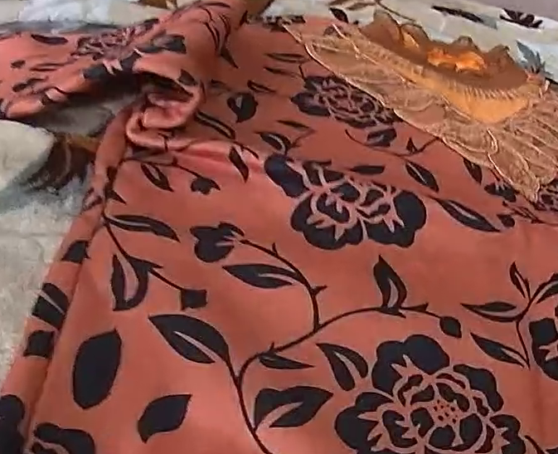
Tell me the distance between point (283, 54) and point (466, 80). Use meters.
It's about 0.155 meters.
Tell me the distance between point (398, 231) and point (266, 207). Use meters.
It's about 0.065 meters.
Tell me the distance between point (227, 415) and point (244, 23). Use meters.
It's about 0.339 meters.
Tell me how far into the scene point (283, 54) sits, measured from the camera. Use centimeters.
Close to 38.8 centimeters.
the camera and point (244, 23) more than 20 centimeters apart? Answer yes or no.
yes
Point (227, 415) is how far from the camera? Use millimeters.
Maybe 170 millimeters.
